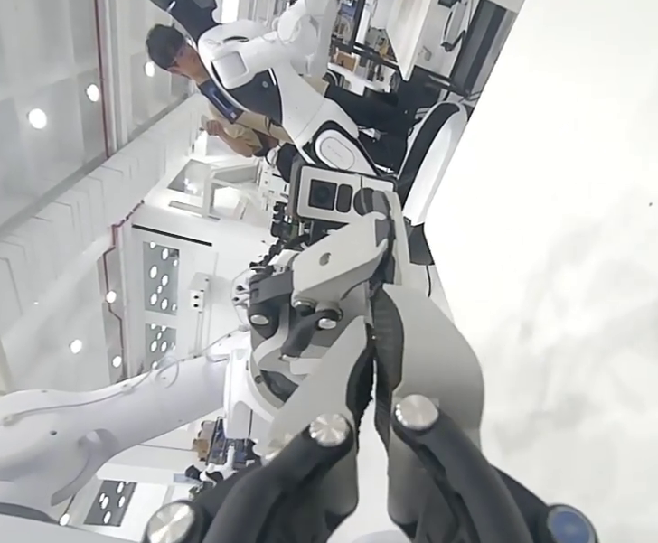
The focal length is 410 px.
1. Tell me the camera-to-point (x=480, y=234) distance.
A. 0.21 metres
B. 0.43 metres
B
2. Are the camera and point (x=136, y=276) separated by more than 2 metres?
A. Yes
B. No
A
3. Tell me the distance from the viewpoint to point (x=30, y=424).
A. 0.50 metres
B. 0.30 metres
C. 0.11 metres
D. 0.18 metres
A
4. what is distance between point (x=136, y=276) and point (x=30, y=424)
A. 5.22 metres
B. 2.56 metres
A
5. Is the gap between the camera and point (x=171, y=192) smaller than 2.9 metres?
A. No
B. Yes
A
